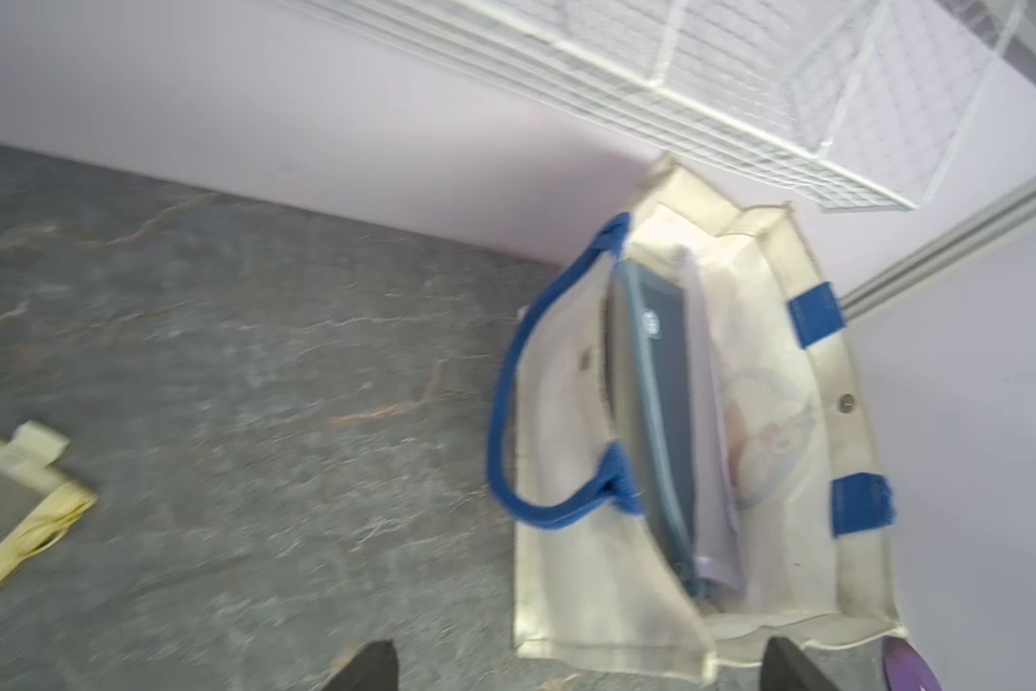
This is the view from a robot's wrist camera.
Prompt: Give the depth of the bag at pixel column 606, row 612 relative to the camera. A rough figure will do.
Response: 11 inches.

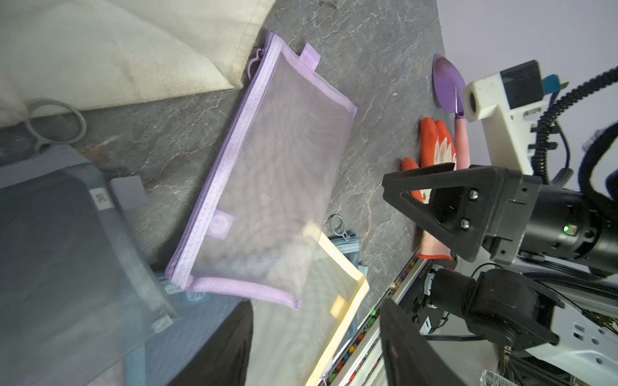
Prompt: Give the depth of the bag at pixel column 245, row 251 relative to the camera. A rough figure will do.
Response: 8 inches.

